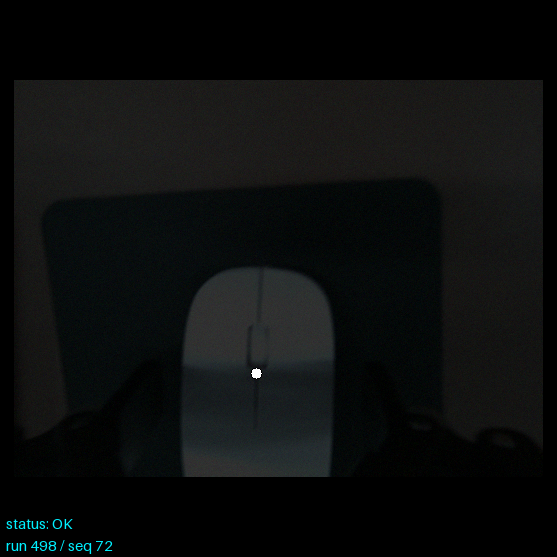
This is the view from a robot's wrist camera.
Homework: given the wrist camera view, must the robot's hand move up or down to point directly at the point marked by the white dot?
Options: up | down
up
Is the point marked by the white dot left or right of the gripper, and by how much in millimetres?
Left by 1 millimetre.
